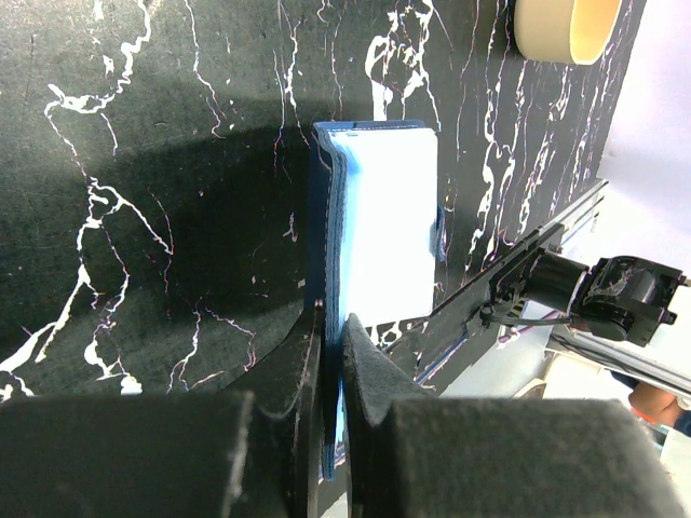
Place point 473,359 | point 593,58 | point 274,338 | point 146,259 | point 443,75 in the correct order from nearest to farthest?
point 146,259
point 274,338
point 443,75
point 593,58
point 473,359

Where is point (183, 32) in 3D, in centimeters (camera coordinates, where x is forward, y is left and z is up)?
(14.3, 5.3, 7.8)

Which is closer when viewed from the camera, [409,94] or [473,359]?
[409,94]

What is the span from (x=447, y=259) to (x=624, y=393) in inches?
26.93

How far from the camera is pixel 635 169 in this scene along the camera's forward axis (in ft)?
2.127

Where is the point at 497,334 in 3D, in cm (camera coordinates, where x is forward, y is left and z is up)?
(53.6, -20.2, -9.1)

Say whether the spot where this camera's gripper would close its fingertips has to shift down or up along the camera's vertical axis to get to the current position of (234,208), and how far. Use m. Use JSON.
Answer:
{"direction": "up", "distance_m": 0.042}

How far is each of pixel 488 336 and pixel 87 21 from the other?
49.2 centimetres

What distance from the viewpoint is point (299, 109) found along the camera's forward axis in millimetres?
190

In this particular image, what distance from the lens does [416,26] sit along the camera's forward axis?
0.228m

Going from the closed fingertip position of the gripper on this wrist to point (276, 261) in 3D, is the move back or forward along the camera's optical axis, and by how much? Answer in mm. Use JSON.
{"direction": "forward", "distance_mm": 62}

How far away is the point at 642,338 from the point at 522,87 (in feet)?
0.945

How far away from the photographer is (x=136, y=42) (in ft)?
0.439

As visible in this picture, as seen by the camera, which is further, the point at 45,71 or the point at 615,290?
the point at 615,290

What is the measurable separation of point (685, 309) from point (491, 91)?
1.011 ft

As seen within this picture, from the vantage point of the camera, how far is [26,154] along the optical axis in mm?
123

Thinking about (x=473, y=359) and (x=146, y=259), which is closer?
(x=146, y=259)

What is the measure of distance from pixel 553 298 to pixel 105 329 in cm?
47.3

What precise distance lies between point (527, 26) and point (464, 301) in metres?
0.242

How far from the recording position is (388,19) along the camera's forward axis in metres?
0.211

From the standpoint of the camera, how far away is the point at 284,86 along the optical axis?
7.08 inches

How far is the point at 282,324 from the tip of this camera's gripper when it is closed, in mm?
88

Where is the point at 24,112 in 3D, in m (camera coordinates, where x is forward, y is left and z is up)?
(0.119, 0.089, 0.043)

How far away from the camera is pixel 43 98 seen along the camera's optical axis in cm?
12.1

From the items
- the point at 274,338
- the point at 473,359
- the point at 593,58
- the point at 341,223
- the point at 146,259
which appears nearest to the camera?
the point at 341,223

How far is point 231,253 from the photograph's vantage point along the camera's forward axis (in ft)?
0.621

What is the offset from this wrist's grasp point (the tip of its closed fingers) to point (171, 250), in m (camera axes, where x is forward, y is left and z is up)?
(0.018, 0.064, 0.023)
